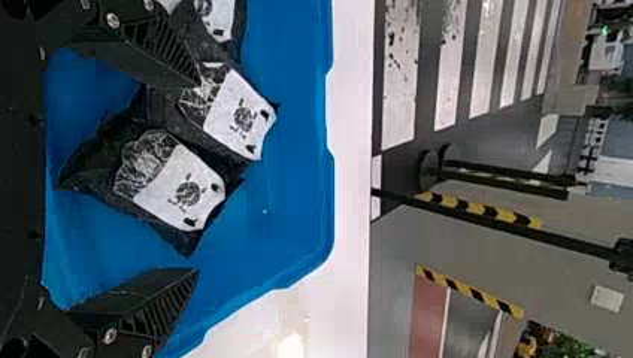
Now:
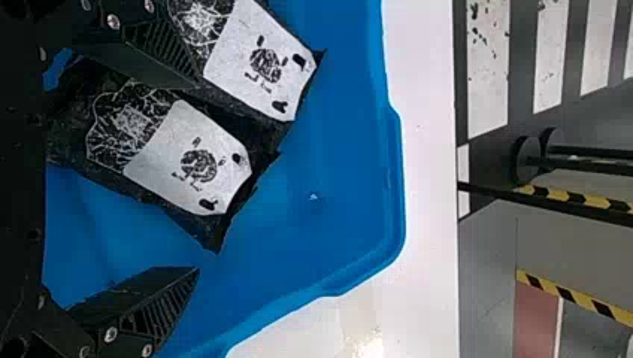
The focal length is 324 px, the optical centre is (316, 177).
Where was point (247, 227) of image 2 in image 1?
[211, 236]
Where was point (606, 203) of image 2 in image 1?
[482, 209]
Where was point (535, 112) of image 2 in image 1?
[435, 130]
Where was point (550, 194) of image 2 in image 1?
[443, 200]
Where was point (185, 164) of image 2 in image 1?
[179, 193]
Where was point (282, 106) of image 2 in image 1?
[252, 148]
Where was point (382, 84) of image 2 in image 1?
[324, 133]
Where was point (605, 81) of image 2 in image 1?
[487, 107]
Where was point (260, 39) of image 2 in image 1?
[241, 100]
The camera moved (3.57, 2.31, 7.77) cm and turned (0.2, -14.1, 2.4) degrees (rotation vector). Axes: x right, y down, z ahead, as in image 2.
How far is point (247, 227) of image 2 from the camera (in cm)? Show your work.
Match in image 1: (211, 236)
Lens distortion: small
With the camera's turn undone = (211, 236) rotated by (-0.2, 14.1, -2.4) degrees = (297, 237)
Shift in x = 297 - 247 = 50 px
Pixels from centre = 297 - 316 = -19 px
Depth = (focal length · move right - pixels from centre · move ahead) / shift = (324 · 3.57 - (-19) · 7.77) / 50 = (1156.68 - (-147.63)) / 50 = 1304.31 / 50 = 26.1 cm
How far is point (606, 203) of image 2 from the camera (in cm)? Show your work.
Match in image 1: (482, 209)
Lens distortion: small
With the camera's turn undone = (482, 209) rotated by (-0.2, 14.1, -2.4) degrees = (602, 206)
Shift in x = 602 - 606 = -4 px, too small to triangulate
Depth ≈ 179.5 cm
